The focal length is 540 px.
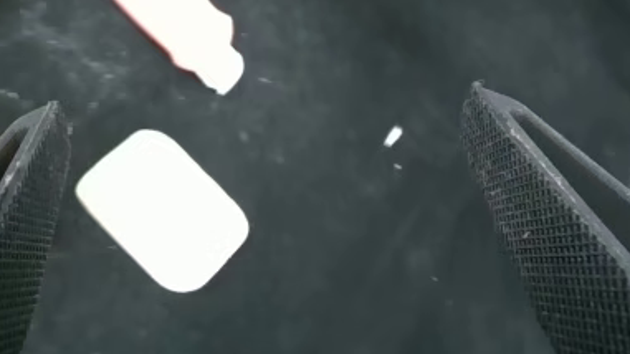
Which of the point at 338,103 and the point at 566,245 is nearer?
the point at 566,245

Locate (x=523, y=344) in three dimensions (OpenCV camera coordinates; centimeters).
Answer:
(13.6, 11.1, 39.6)

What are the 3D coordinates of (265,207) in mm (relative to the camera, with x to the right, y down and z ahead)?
(-32, 19, 337)

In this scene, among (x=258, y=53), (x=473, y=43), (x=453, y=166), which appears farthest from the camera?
(x=473, y=43)

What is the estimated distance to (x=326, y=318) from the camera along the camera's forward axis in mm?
331

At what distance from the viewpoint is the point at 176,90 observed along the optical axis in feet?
1.098

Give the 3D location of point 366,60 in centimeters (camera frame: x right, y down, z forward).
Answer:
(3.9, -9.2, 42.6)

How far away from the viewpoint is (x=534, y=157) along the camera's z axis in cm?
10.1

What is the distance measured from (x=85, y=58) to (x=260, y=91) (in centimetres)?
11.9

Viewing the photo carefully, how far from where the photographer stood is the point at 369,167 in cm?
38.8

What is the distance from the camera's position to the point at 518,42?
524 mm

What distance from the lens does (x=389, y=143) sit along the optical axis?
0.405m

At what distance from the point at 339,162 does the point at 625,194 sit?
283 millimetres

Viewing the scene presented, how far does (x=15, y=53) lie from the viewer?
0.290m

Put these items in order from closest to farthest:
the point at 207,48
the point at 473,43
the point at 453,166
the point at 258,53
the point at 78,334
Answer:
the point at 78,334 → the point at 207,48 → the point at 258,53 → the point at 453,166 → the point at 473,43

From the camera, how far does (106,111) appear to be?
306 mm

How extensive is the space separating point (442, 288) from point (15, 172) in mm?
331

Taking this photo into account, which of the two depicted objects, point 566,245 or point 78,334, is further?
point 78,334

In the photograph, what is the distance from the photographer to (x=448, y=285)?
384mm

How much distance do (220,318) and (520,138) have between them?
231mm

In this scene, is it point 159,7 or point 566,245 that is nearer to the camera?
point 566,245

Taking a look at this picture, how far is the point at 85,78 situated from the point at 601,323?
0.295 m

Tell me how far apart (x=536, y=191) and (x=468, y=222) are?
1.054 feet
